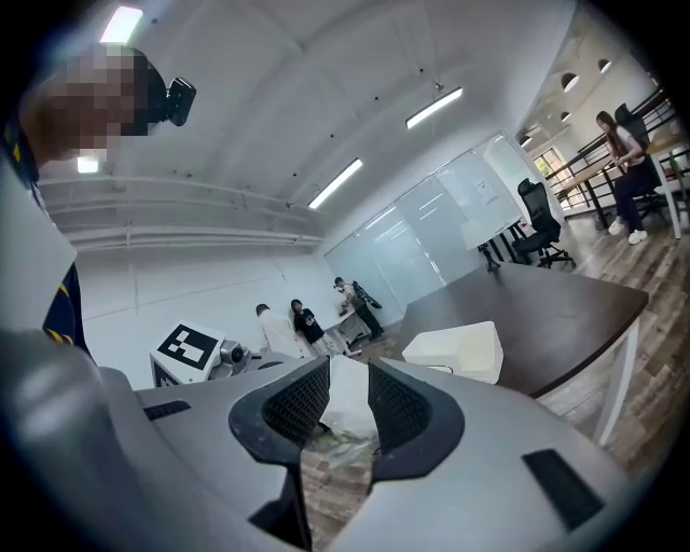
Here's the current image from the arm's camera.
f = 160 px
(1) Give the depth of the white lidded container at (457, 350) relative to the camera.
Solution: 312mm.
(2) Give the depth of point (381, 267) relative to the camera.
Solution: 3596mm.
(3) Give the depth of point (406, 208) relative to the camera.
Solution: 3140mm.
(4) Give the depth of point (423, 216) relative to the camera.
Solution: 3031mm.
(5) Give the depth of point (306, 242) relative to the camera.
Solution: 3692mm.
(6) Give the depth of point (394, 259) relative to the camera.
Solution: 3443mm.
